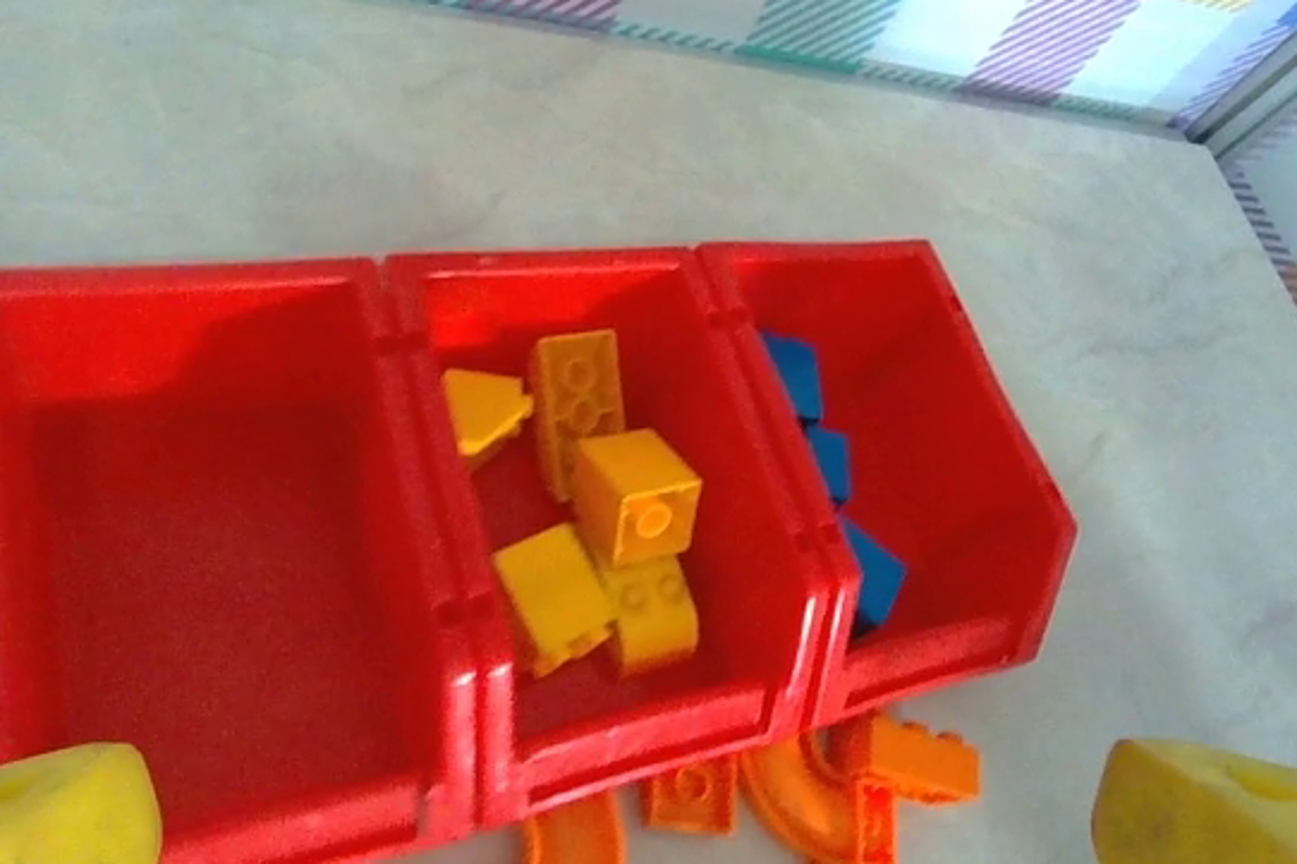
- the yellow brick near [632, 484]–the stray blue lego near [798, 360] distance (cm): 12.2
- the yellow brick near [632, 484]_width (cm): 4.6
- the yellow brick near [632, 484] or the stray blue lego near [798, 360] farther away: stray blue lego
